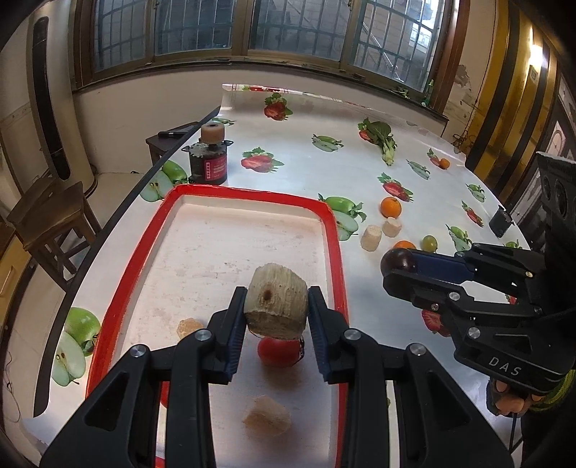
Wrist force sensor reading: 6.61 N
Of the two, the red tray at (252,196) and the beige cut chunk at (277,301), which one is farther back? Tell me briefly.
That's the red tray.
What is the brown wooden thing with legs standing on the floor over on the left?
It looks like a wooden stool or chair.
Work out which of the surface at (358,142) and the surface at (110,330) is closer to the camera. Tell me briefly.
The nearer one is the surface at (110,330).
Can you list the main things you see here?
Robot grippers, a tray, a patterned table, a small dark jar, fruit or vegetable pieces, wooden seating, windows and curtains.
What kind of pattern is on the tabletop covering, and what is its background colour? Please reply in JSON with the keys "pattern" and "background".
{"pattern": "fruit and leaves", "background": "white"}
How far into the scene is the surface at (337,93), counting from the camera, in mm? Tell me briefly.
Roughly 1081 millimeters from the viewpoint.
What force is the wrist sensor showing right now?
6.61 N
